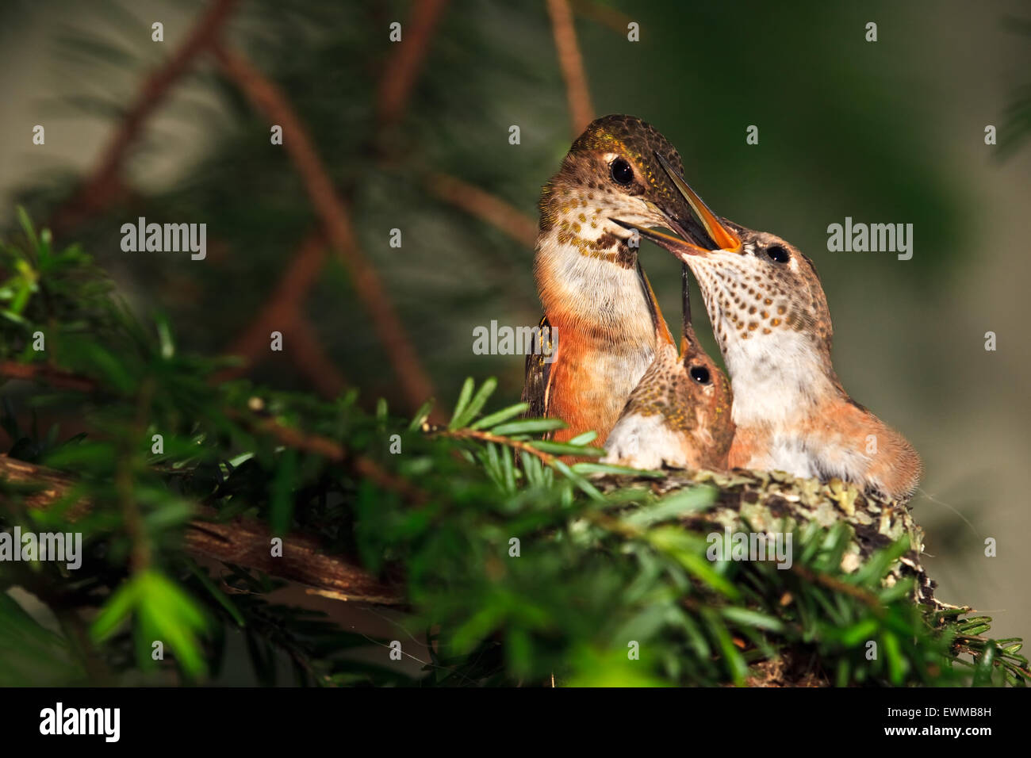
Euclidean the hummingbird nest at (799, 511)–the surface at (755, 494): 0.6 centimetres
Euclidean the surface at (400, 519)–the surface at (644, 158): 8.2 centimetres
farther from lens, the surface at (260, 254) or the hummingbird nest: the surface at (260, 254)
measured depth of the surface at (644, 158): 17.8 centimetres
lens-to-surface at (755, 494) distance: 16.0 centimetres
